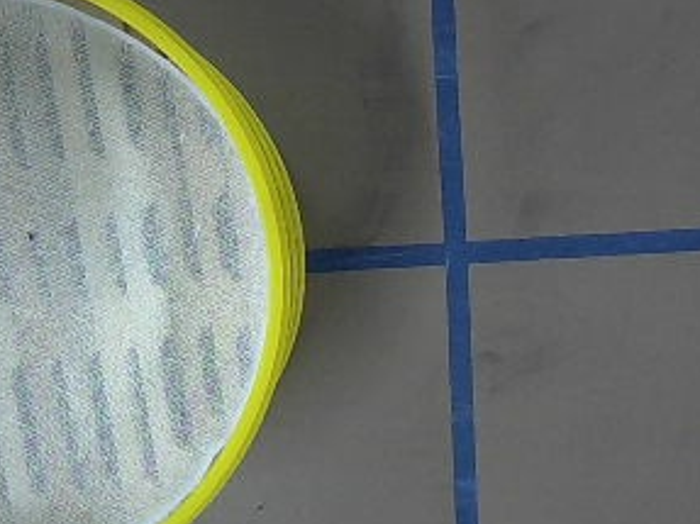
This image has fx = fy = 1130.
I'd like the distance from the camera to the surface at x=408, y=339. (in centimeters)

49.8

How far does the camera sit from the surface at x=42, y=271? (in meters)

0.409

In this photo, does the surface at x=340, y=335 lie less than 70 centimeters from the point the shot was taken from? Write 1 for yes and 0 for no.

1

